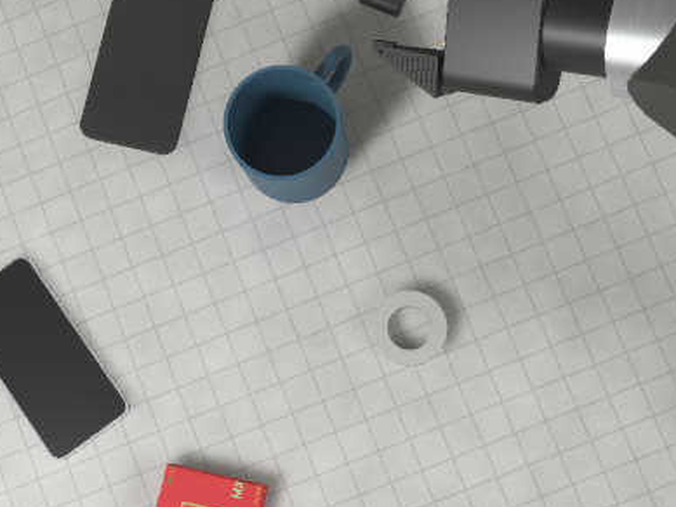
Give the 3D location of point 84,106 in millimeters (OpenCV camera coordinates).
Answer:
(-193, -111, 1181)

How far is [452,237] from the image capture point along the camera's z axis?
1161 millimetres

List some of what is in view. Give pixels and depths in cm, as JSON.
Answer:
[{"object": "mug", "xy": [291, 129], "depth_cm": 117.3}]

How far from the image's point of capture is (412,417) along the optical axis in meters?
1.148

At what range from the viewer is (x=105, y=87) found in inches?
46.45

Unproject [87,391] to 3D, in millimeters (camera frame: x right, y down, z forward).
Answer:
(-184, 102, 1155)

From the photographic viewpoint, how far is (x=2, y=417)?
1.165 meters

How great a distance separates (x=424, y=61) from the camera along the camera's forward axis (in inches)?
35.30

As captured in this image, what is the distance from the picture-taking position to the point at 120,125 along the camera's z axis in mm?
1176

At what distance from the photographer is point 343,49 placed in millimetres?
1095

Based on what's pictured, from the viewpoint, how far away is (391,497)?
3.748ft
